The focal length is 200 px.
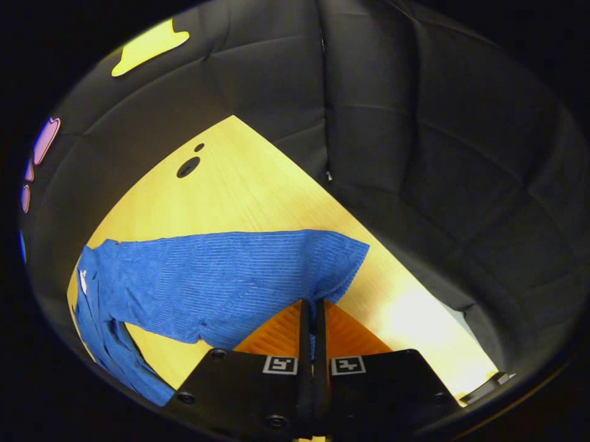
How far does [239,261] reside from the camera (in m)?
0.173

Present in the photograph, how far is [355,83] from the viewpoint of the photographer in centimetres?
35.9

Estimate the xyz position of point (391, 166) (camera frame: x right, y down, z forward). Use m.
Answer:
(0.288, -0.190, 0.523)

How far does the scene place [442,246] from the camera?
50.5 cm

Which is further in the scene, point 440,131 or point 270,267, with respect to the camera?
point 440,131

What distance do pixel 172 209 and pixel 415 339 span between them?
339 mm

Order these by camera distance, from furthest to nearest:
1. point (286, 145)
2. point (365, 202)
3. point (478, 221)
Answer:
point (365, 202) > point (286, 145) > point (478, 221)

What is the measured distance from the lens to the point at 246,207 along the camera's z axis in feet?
0.689

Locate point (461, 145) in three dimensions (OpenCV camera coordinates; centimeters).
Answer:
(34.9, -18.9, 27.3)

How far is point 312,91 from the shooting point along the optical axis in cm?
44.0

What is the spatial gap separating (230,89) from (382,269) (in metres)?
0.489

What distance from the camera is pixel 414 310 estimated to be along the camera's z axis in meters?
0.112

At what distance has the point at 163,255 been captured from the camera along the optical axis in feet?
0.664

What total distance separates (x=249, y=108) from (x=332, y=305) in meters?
0.508

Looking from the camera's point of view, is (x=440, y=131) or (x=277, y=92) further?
(x=277, y=92)

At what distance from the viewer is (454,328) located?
9.2 cm

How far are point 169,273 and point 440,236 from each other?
0.685 metres

